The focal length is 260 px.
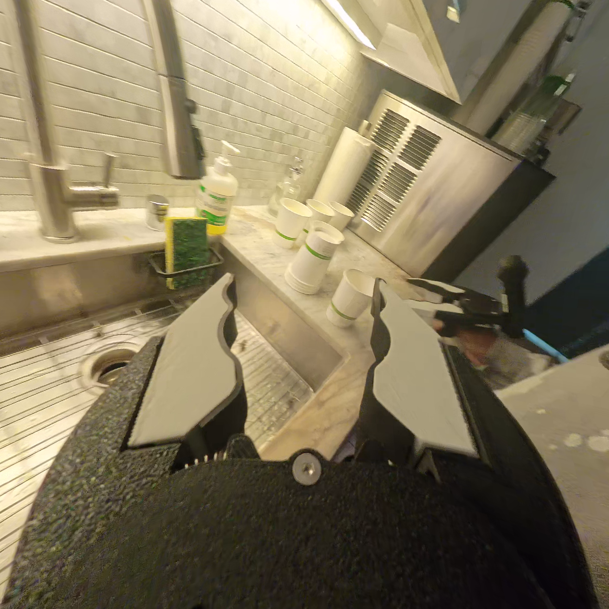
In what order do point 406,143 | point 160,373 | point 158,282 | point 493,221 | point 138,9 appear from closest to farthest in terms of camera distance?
point 160,373 < point 138,9 < point 158,282 < point 493,221 < point 406,143

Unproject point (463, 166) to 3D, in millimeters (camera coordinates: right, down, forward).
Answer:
(481, -417, 771)

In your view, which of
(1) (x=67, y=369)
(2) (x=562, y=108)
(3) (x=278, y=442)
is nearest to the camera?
(3) (x=278, y=442)

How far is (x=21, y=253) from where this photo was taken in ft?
1.223

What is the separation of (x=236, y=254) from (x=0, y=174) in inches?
14.99

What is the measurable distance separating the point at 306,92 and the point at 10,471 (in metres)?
0.944

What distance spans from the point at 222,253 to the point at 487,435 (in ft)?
2.172

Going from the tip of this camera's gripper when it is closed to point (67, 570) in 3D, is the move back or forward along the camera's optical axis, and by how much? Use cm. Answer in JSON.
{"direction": "back", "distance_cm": 11.1}

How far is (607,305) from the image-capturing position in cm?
312.5

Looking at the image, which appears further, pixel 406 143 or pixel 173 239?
pixel 406 143

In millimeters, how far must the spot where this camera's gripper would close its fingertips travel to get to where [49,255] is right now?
460

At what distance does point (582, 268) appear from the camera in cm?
281.7

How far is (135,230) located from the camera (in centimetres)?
51.0

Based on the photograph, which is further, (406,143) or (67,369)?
(406,143)

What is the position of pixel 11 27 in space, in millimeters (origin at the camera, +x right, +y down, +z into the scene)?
(-303, -288, 265)

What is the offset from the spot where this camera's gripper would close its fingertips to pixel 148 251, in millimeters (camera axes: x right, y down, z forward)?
(-313, -91, 359)

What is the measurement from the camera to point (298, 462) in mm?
54

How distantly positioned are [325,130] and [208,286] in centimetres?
63.2

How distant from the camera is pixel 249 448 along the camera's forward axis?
58 mm

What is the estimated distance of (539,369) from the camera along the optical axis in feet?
1.247

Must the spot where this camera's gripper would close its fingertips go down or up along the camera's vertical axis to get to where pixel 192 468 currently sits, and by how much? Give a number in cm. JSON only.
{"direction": "down", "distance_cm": 4.8}

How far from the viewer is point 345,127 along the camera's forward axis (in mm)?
824

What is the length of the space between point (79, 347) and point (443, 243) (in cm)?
101.5

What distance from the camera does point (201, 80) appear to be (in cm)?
48.9

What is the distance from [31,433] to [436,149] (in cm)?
113.6

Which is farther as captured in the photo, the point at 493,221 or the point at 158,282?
the point at 493,221

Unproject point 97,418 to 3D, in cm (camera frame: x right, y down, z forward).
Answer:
(-5.2, 2.9, 6.4)
